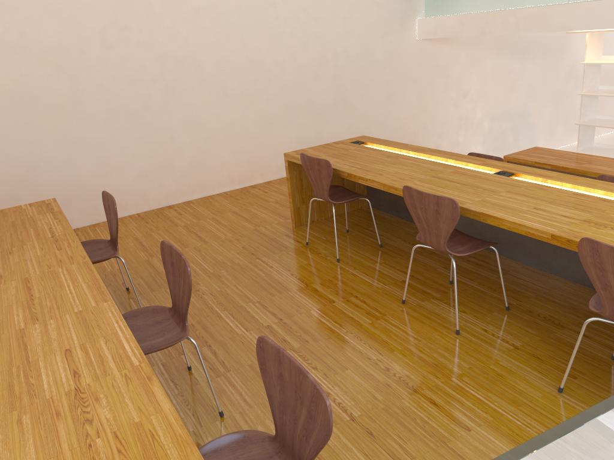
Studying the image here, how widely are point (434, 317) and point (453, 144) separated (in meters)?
4.59

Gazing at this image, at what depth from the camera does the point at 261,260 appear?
12.2ft

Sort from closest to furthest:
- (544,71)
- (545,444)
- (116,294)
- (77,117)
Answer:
(545,444) < (116,294) < (77,117) < (544,71)

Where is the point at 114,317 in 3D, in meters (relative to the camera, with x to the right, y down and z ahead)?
(-0.67, 0.31, 1.86)

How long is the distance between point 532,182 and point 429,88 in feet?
13.0

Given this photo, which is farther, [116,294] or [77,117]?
[77,117]

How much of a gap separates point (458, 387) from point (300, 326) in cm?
91

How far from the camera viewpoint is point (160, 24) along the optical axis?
4.72 meters

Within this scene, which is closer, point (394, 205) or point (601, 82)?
point (394, 205)

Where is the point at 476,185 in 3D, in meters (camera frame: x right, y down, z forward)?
(0.91, -0.24, 2.86)

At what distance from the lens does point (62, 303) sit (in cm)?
200

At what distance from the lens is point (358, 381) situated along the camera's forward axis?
2.36m

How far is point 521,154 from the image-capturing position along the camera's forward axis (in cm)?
561

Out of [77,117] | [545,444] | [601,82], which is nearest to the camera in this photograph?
[545,444]

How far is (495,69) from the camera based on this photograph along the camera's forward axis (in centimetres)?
697

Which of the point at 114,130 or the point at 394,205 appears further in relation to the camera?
the point at 114,130

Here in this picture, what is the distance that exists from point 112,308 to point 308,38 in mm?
4279

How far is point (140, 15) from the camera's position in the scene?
182 inches

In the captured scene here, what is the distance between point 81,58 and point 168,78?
2.47ft

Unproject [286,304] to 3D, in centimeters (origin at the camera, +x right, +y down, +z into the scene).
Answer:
(-12, 43, 308)

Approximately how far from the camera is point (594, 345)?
7.98 ft

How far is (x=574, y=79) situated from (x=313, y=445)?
26.6 feet

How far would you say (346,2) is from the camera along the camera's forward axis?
5.60m
